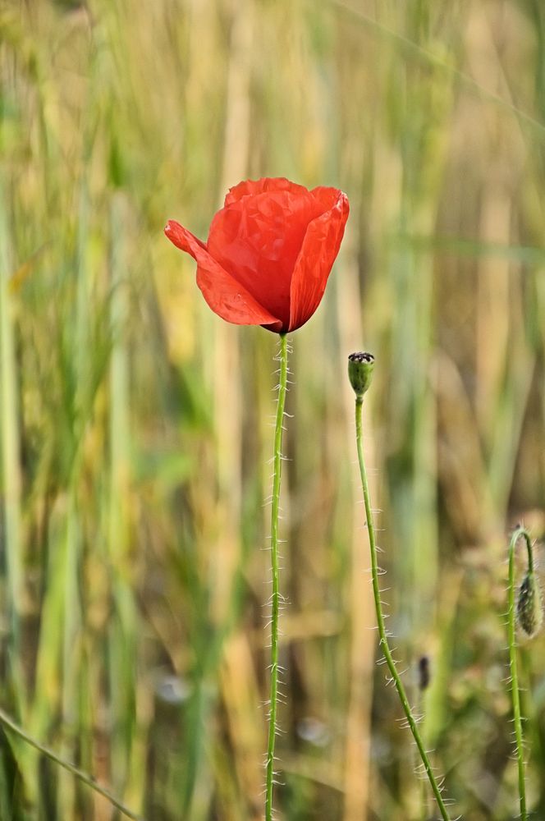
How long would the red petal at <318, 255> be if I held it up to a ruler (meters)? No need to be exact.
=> 0.04
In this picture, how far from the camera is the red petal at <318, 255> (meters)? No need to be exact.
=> 0.44
